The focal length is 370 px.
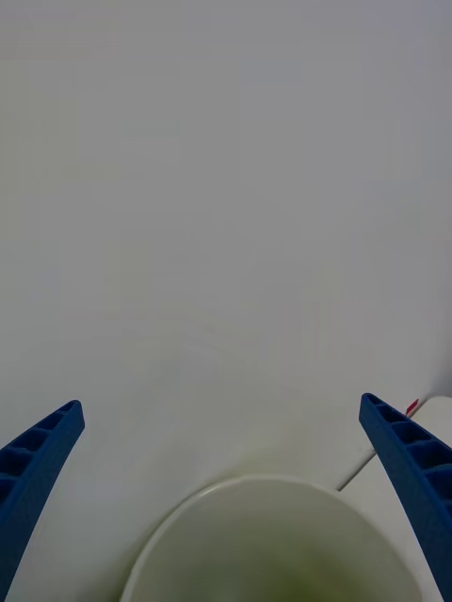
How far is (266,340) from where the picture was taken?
1.052ft

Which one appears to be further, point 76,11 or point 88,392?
point 88,392

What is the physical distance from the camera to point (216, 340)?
284mm

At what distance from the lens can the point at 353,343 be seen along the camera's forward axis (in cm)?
41.9

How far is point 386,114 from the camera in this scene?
34.1cm

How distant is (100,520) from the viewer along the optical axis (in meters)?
0.263

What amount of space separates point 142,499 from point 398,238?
0.369 meters

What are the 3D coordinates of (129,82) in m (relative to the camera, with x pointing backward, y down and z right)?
(-0.196, -0.118, -0.051)

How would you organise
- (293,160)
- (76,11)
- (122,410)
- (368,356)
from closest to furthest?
1. (76,11)
2. (122,410)
3. (293,160)
4. (368,356)

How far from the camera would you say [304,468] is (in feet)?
1.409

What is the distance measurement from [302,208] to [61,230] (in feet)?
0.630

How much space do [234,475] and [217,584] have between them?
9.4cm

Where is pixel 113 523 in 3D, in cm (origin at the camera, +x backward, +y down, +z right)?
(-27.2, 16.3, -8.2)

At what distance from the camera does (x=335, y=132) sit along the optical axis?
0.307 m

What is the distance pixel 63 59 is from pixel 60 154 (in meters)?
0.043

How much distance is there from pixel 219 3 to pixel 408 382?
0.546m

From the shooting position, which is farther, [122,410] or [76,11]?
[122,410]

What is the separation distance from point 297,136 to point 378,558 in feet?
1.082

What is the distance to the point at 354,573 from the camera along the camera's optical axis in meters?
0.297

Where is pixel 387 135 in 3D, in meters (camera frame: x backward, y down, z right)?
(-0.352, -0.160, 0.156)

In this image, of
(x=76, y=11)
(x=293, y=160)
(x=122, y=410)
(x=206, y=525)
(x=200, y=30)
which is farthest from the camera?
(x=206, y=525)

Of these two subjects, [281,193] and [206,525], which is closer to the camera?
[281,193]

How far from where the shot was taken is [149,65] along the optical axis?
0.200 metres
